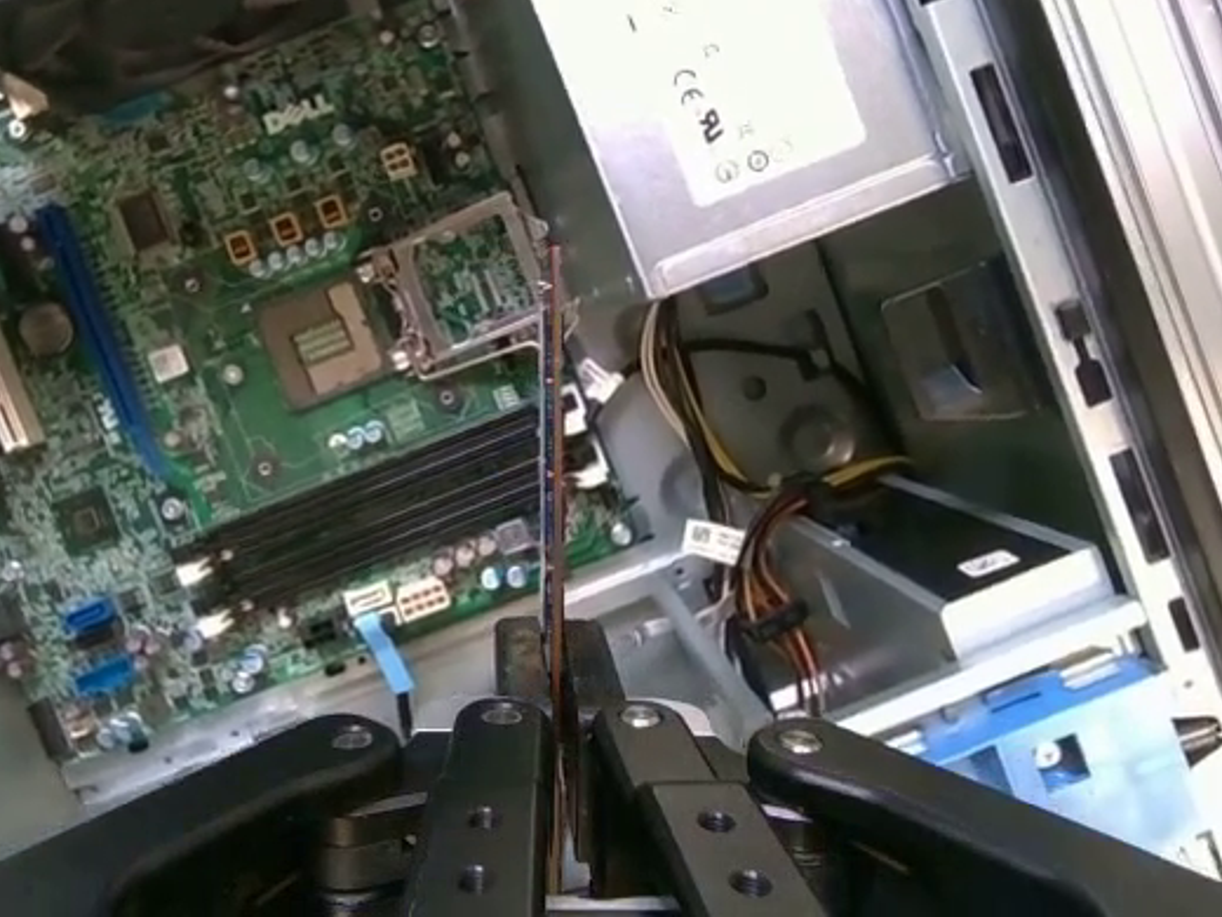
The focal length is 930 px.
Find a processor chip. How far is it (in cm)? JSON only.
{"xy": [313, 330], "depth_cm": 35.4}
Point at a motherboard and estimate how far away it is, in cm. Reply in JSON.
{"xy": [210, 328], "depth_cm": 35.5}
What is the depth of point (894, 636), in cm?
25.4
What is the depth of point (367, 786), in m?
0.104
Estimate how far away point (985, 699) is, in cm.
21.5
